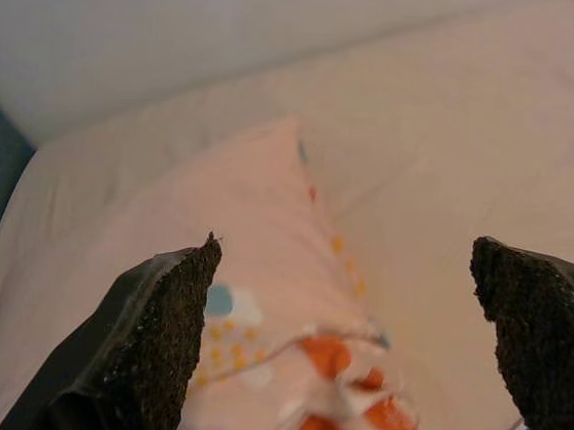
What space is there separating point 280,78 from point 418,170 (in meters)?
0.391

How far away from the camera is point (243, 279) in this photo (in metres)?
0.280

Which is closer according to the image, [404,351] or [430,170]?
[404,351]

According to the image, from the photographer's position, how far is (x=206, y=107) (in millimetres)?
808

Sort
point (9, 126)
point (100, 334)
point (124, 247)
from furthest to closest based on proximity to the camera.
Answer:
point (9, 126) → point (124, 247) → point (100, 334)

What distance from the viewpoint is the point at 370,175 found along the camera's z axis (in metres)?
0.552

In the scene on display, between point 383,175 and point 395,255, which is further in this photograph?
point 383,175

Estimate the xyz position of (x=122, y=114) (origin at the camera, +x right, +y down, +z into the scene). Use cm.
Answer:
(-33.8, -20.5, 86.4)

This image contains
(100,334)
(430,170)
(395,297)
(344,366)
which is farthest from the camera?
(430,170)

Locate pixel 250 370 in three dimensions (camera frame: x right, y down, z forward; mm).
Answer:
(-20, 88, 233)

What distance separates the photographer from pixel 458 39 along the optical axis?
30.62 inches

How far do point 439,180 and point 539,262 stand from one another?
46.4cm

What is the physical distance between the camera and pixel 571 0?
0.784m

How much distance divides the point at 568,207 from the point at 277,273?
1.187 feet

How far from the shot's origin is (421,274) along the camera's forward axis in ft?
1.411

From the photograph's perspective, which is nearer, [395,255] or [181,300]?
[181,300]

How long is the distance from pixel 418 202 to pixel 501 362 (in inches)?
16.79

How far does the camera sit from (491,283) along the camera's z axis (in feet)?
0.325

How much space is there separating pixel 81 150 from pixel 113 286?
83.2cm

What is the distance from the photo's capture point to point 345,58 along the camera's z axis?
811 millimetres

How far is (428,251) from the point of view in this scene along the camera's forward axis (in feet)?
1.471

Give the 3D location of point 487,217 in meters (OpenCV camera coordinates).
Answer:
(0.229, 0.003, 0.464)
